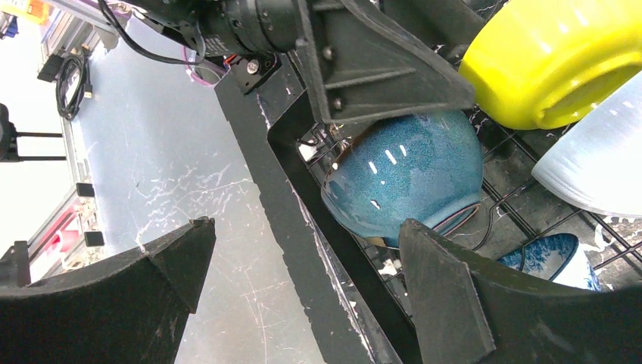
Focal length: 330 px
left or right of the jaws: the blue-white patterned bowl at 574,273

Right

How much do the fingers need to go left or right to get in line with the teal bowl at 406,174? No need to be exact.

2in right

Going 3in along the direction the fingers point: short of the teal bowl at 406,174 still? (Y/N)

N

